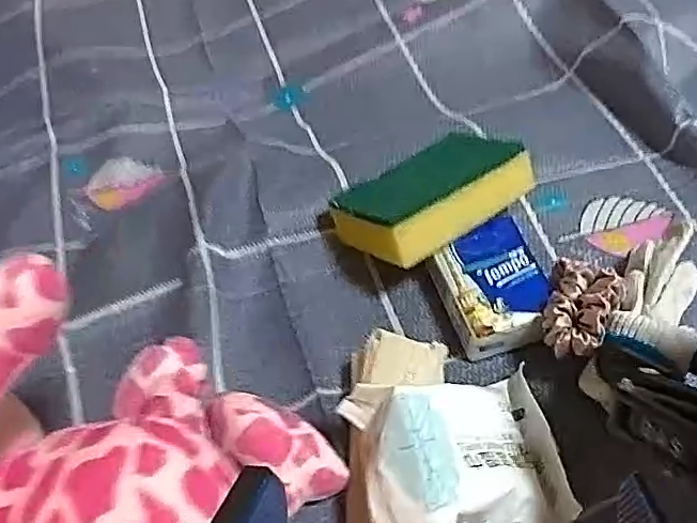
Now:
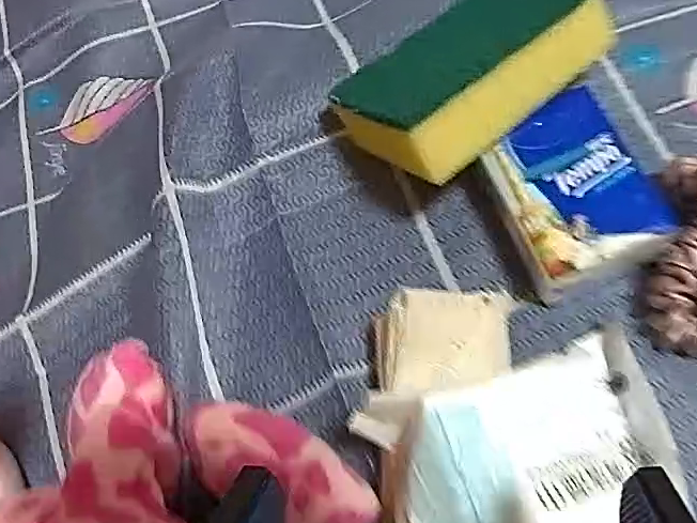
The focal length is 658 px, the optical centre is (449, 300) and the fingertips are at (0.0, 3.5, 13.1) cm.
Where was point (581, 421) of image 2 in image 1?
[494, 426]
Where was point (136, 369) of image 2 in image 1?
[189, 354]
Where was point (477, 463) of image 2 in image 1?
[428, 432]
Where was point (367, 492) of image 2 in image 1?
[341, 463]
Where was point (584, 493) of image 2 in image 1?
[494, 465]
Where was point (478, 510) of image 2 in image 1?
[427, 462]
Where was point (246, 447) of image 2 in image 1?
[263, 416]
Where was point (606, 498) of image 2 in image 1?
[512, 473]
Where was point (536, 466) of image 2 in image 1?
[464, 442]
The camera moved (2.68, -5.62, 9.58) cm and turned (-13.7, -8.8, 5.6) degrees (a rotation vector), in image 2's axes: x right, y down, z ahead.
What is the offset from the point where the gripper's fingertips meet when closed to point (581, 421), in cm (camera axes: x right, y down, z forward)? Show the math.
Match in image 1: (494, 426)
Lens distortion: small
Corrected for the turn = (494, 426) rotated by (13.7, 8.8, -5.6) degrees = (601, 258)
Shift in y = 258 - 421 = -163 px
Pixels from centre = 258 - 300 = -42 px
Depth = (focal length · move down - pixels from centre · move ahead) / shift = (658 · (-5.62) - (-42) · 9.58) / (-163) = (-3697.96 - (-402.36)) / (-163) = -3295.6 / (-163) = 20.2 cm
Right of the camera = (x - centre x) · depth / focal length = (581 - 449) · 20.2 / 658 = 4.1 cm
Down from the camera = (y - centre y) · depth / focal length = (421 - 300) · 20.2 / 658 = 3.7 cm
Offset = (right, down, depth) - fingertips = (4.1, 3.7, 20.2) - (0.0, 3.5, 13.1) = (4.1, 0.2, 7.1) cm
Is that point where the fingertips would close? no
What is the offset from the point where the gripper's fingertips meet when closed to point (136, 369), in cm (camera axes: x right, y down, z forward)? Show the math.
Match in image 1: (189, 354)
Lens distortion: significant, but it mostly cancels in the depth
Corrected for the turn = (189, 354) rotated by (13.7, 8.8, -5.6) degrees = (298, 216)
Shift in x = 298 - 136 = 162 px
Pixels from centre = 298 - 449 = -151 px
Depth = (focal length · move right - pixels from centre · move ahead) / shift = (658 · 2.68 - (-151) · 9.58) / 162 = (1763.44 - (-1446.58)) / 162 = 3210.02 / 162 = 19.8 cm
Right of the camera ≈ -10.3 cm
Down from the camera ≈ 2.3 cm
Offset = (right, down, depth) - fingertips = (-10.3, 2.3, 19.8) - (0.0, 3.5, 13.1) = (-10.3, -1.2, 6.7) cm
Is that point where the fingertips would close? no
